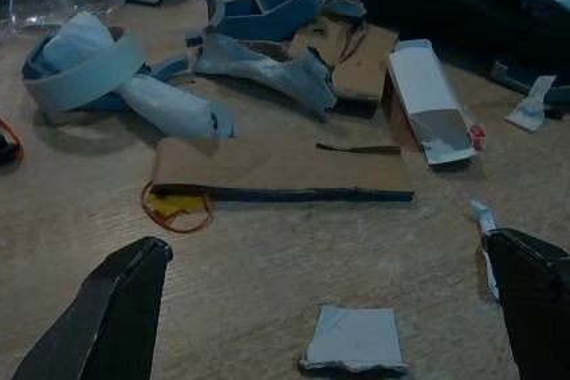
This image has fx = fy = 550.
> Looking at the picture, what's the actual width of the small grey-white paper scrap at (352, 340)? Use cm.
3.7cm
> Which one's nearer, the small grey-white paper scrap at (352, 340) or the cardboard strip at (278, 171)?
the small grey-white paper scrap
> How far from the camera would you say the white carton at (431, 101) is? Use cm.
33.7cm
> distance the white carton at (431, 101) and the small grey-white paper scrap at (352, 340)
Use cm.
16.7cm
